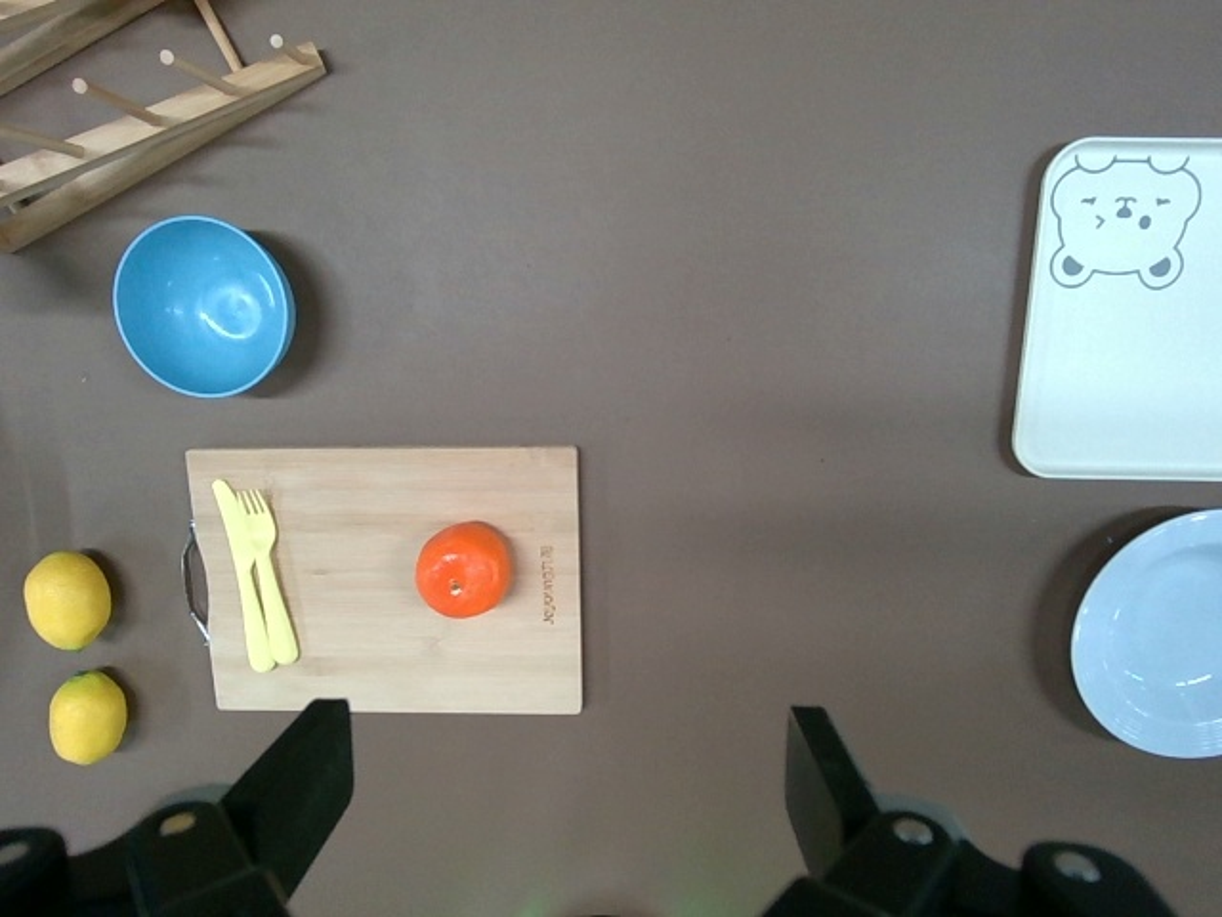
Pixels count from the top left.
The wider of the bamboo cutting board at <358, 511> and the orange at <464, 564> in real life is the bamboo cutting board.
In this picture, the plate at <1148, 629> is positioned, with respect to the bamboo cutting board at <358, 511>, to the right.
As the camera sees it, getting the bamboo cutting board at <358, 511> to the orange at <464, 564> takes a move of 10.2 centimetres to the right, 3.8 centimetres down and 5.2 centimetres back.
